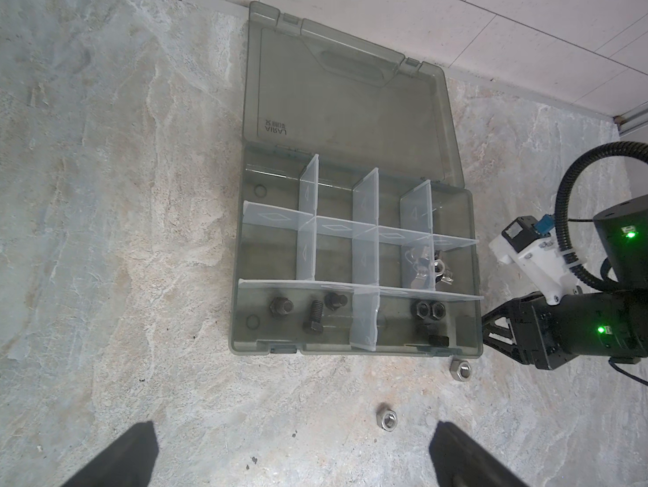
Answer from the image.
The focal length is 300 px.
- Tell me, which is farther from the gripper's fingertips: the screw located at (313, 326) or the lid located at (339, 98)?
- The lid
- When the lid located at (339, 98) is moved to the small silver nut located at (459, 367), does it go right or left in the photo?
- Right
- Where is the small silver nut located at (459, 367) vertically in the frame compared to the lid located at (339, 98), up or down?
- Down
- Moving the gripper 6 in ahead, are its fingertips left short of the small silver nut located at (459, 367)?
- Yes
